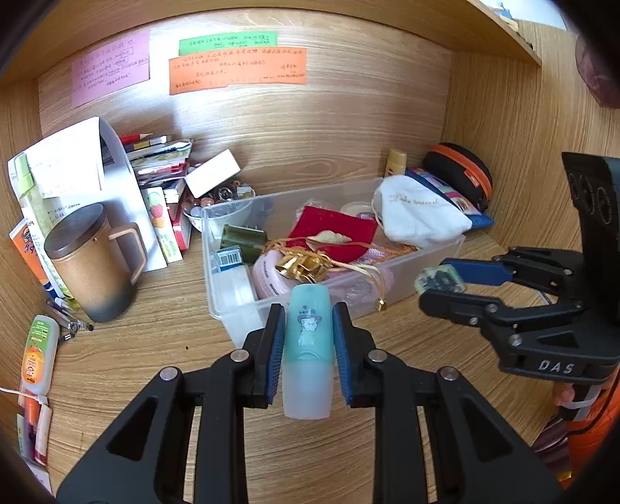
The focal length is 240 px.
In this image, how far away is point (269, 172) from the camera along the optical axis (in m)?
0.38

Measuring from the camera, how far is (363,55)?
0.29m

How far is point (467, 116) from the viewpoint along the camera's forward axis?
1.113 feet

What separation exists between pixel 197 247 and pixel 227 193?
0.290 feet

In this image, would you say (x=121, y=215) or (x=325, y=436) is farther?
(x=121, y=215)

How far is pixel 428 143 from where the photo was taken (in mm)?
433

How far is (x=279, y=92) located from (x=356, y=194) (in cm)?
19.7

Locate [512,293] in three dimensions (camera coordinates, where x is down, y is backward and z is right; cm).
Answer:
(6.3, -25.4, 30.0)

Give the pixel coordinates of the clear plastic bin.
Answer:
(426, 264)

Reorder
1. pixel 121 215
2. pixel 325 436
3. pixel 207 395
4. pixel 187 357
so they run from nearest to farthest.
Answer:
pixel 207 395 → pixel 325 436 → pixel 187 357 → pixel 121 215

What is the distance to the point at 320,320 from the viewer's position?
0.11 metres

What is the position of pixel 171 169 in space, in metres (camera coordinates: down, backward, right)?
(-0.092, -0.227, -0.157)

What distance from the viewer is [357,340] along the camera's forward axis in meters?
0.09

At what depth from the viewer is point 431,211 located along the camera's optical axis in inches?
8.67

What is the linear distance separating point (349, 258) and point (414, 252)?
0.203ft

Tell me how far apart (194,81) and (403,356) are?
0.43 meters

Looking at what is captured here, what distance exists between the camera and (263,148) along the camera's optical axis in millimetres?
349

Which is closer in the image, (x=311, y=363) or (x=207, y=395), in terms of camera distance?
(x=207, y=395)
